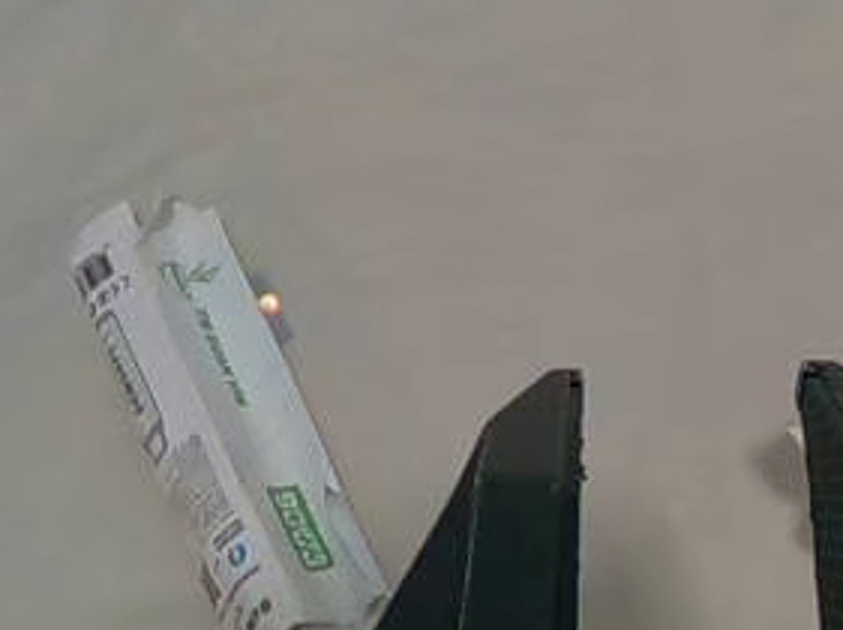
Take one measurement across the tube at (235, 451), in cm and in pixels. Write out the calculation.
True span ~ 3.7 cm
Opposite edges: (165, 482), (313, 418)
Apparent span = sqrt((313 - 165)**2 + (482 - 418)**2) = 161 px
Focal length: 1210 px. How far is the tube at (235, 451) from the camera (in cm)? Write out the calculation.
Distance from the camera = focal length * true span / apparent span = 1210 * 3.7 / 161 = 27.8 cm
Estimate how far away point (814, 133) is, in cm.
31.0
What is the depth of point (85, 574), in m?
0.285
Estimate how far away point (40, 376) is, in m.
0.319
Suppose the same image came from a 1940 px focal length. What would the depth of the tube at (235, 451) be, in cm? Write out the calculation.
Distance from the camera = focal length * true span / apparent span = 1940 * 3.7 / 161 = 44.6 cm
